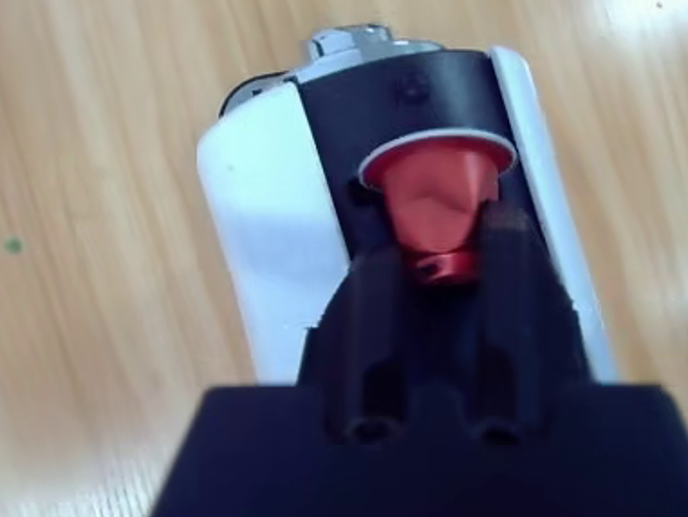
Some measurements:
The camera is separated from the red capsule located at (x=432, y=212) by 10.6 cm.
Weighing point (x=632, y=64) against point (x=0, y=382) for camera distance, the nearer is point (x=0, y=382).
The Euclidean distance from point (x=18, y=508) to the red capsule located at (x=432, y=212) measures 30.6 cm.
